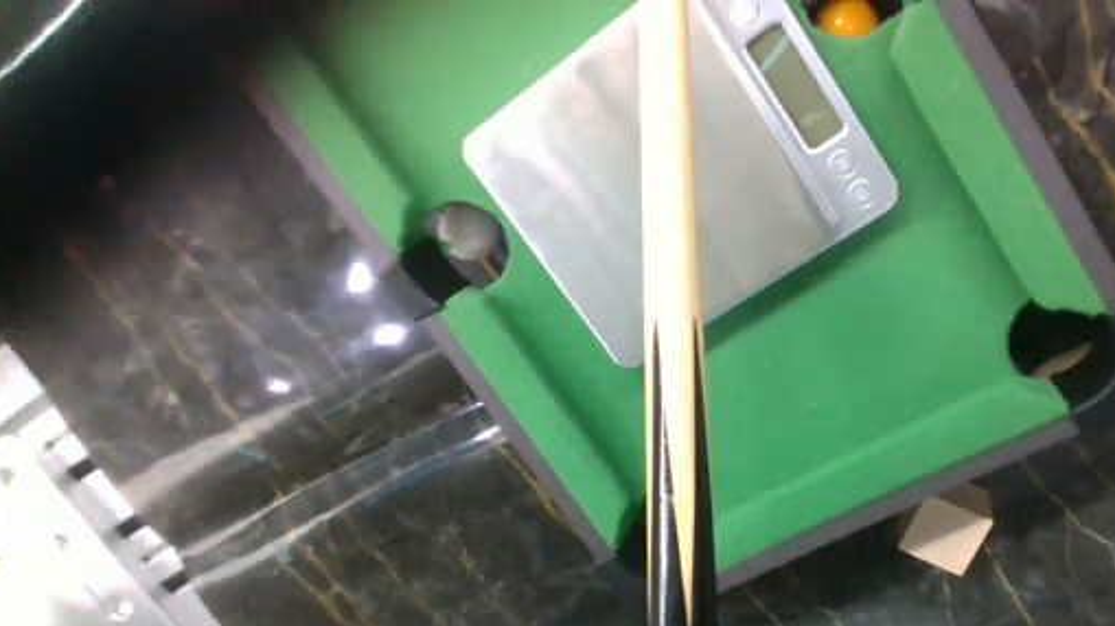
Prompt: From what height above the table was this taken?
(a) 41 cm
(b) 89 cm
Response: a

